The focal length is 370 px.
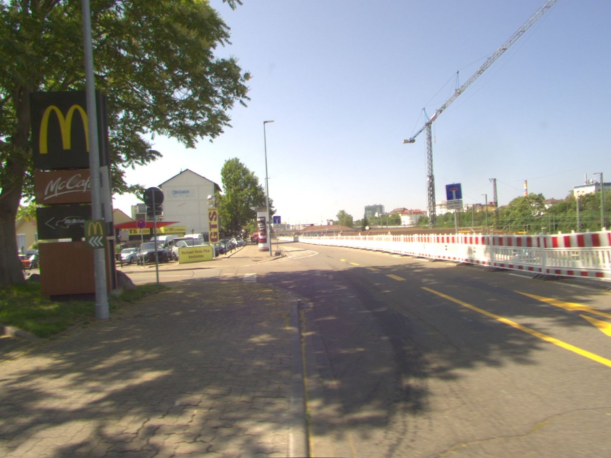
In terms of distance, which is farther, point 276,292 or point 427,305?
point 276,292

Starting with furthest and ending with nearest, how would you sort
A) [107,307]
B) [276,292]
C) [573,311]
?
[276,292] > [107,307] > [573,311]

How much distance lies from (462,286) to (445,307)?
2.43 meters

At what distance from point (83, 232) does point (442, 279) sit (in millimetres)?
9011

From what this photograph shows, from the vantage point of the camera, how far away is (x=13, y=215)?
9.20 m

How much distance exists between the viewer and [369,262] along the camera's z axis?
17968 millimetres

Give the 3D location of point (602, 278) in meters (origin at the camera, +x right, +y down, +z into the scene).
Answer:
(5.89, 0.94, 7.43)

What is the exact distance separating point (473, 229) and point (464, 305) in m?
61.1

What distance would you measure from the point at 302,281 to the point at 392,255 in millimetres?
10706

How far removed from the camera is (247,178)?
249 feet

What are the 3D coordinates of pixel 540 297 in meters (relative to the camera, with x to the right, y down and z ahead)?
(4.56, 1.29, 7.24)

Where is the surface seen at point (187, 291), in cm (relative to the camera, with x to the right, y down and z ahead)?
(-333, 169, 1054)

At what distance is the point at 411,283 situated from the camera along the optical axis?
33.4 feet

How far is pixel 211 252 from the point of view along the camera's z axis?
27441mm

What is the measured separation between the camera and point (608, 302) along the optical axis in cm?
660

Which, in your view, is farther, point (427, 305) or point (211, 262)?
point (211, 262)

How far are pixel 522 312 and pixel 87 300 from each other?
857cm

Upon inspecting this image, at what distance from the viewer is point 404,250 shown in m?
19.8

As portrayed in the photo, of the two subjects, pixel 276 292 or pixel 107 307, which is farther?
pixel 276 292

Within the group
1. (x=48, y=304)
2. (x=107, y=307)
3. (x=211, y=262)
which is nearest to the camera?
(x=107, y=307)

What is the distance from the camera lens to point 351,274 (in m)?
13.7

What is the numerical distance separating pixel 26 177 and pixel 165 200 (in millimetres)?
3382

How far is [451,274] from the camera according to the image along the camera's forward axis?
37.7ft
